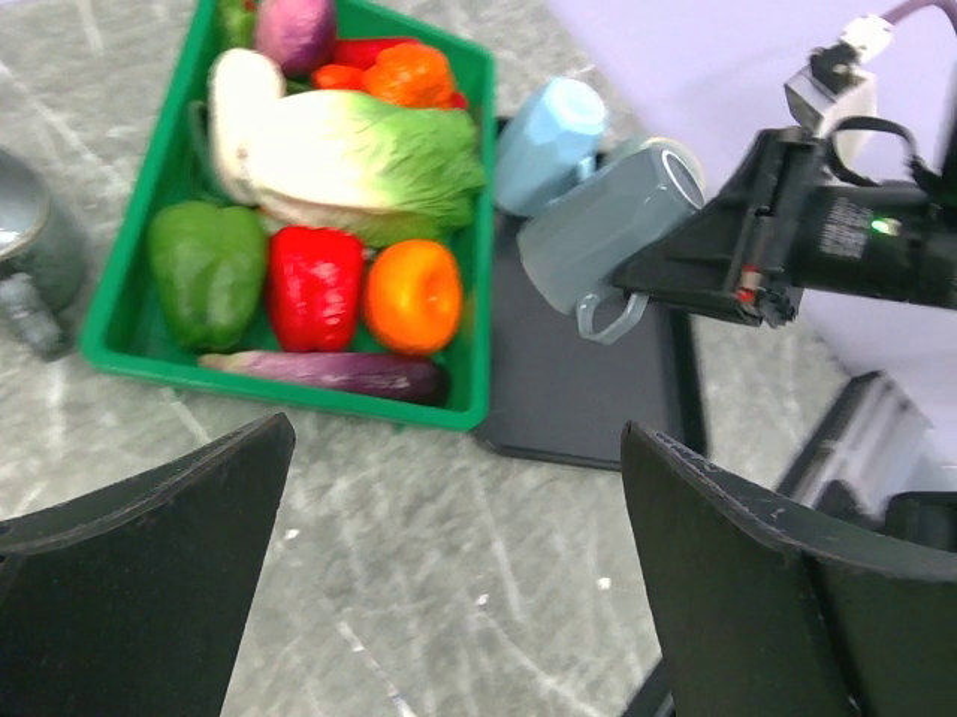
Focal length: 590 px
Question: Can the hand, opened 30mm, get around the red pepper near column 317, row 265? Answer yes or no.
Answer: No

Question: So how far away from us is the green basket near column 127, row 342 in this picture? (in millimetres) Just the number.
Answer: 363

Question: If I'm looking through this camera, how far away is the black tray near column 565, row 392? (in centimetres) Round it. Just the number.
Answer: 51

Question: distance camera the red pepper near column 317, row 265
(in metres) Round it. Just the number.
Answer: 0.39

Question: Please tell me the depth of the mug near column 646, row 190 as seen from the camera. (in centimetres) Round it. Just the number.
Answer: 35

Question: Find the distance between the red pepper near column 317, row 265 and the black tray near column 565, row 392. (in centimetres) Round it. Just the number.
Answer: 24

